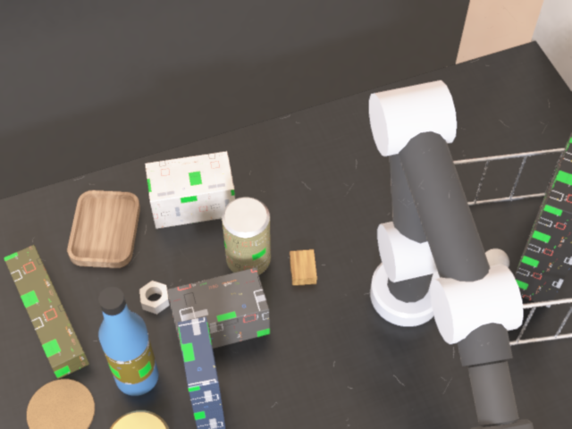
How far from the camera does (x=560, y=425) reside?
1263 millimetres

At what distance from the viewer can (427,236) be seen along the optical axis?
1126 millimetres

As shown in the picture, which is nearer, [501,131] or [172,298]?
[172,298]

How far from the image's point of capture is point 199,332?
3.712ft

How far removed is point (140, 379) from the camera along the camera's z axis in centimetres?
124.6

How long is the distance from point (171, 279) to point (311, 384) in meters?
0.263

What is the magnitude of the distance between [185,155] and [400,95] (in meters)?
0.489

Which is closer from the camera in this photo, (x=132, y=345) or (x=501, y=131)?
(x=132, y=345)

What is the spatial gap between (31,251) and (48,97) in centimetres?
40.6

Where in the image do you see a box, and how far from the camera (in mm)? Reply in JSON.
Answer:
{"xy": [46, 312], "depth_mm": 1309}

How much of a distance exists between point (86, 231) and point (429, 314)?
528 mm

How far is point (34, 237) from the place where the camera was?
142.2 centimetres

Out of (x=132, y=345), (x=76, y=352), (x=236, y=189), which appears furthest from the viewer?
(x=236, y=189)

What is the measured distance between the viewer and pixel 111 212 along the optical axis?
1.443m

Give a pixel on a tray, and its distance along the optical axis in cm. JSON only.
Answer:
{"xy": [104, 229], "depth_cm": 142.6}

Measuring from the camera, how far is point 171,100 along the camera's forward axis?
1794mm

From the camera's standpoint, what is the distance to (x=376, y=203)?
1.456 m

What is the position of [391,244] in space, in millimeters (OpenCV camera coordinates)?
(136, 39, 1211)

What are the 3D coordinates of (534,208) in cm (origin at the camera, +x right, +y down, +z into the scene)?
(38.4, -0.9, 145.1)
